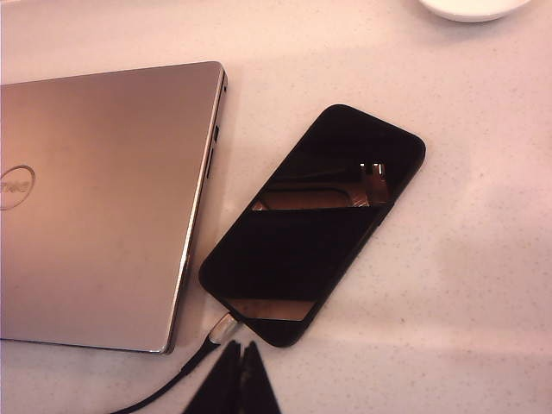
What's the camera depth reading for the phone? The camera is 255 millimeters from the phone.
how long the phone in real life I'd say 164 millimeters.
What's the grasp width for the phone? It measures about 81 millimeters.
